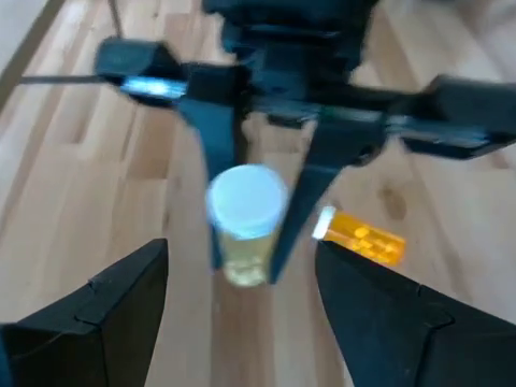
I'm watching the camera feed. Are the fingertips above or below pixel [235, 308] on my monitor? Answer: above
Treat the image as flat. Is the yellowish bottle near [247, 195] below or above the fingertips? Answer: above
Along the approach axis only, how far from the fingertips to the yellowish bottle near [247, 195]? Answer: 1.2cm
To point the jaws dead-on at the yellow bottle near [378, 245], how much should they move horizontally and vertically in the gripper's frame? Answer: right by 11.3cm / down by 7.0cm
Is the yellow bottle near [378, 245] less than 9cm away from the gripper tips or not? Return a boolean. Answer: false
